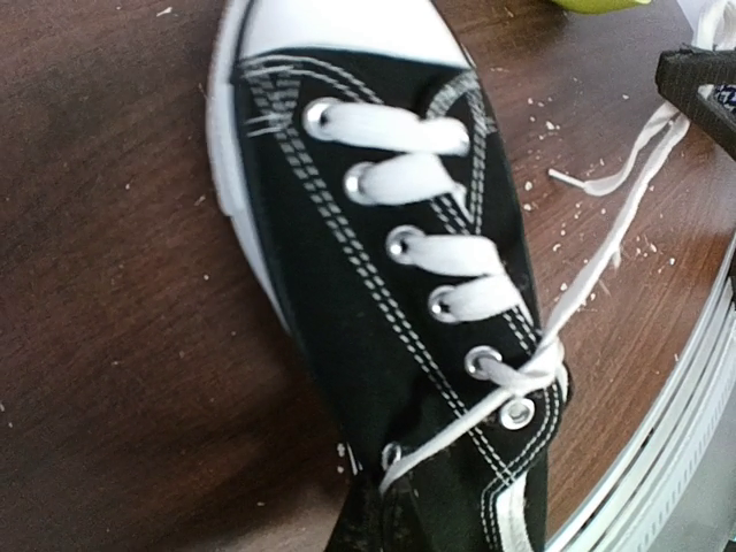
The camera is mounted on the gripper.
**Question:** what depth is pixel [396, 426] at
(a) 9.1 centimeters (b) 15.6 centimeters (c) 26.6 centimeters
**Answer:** (a) 9.1 centimeters

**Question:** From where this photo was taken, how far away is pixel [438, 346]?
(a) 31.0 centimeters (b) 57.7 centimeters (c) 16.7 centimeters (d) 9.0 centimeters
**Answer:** (d) 9.0 centimeters

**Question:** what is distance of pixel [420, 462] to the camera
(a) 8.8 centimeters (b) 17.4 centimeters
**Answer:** (a) 8.8 centimeters

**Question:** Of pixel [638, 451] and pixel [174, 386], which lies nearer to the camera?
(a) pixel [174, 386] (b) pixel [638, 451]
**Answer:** (a) pixel [174, 386]

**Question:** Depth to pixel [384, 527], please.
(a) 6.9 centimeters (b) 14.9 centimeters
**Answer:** (a) 6.9 centimeters

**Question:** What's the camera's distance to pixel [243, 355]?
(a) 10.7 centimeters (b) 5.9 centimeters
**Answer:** (a) 10.7 centimeters

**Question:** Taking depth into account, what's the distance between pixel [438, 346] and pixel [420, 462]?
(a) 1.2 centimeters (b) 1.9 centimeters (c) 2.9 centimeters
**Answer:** (c) 2.9 centimeters

